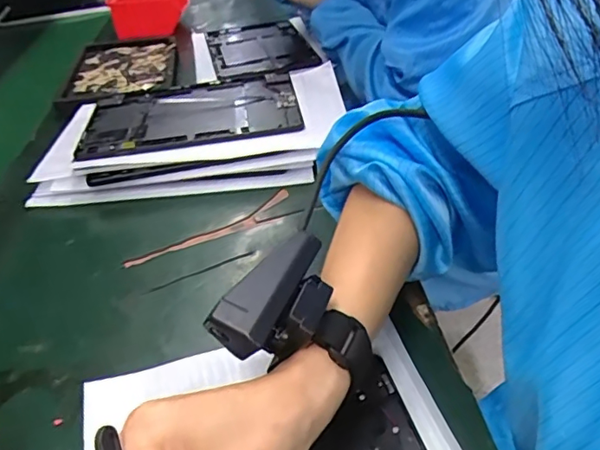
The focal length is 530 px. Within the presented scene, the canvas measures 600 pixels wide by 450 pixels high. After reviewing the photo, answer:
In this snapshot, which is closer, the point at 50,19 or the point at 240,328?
the point at 240,328

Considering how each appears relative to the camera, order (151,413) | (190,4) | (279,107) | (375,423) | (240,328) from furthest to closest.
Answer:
(190,4) > (279,107) > (375,423) > (240,328) > (151,413)

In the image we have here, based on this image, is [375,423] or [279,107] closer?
[375,423]

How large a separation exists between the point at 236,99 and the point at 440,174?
0.361m

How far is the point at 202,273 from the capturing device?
1.397ft

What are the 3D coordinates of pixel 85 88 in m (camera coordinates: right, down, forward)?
(-0.298, -0.190, 0.740)

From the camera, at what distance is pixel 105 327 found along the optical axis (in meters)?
0.388

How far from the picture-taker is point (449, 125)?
0.296m

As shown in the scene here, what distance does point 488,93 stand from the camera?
27.4 centimetres

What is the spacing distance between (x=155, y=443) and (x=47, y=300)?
247 mm

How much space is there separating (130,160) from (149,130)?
0.177ft

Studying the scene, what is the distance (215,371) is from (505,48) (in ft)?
0.808

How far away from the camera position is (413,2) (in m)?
0.617

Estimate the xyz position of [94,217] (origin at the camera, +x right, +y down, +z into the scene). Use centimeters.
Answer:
(-20.3, -0.7, 52.6)

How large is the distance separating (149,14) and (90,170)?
0.497 meters

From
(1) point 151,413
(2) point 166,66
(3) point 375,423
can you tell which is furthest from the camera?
(2) point 166,66

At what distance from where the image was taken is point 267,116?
58.4 centimetres

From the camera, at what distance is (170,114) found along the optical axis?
0.589 meters

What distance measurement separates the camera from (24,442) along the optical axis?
0.314 m

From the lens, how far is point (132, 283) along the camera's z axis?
16.75 inches

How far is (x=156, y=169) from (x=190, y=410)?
346 mm

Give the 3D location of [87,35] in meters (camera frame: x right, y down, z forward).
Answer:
(-0.513, -0.457, 1.282)

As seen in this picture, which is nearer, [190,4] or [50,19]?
[190,4]
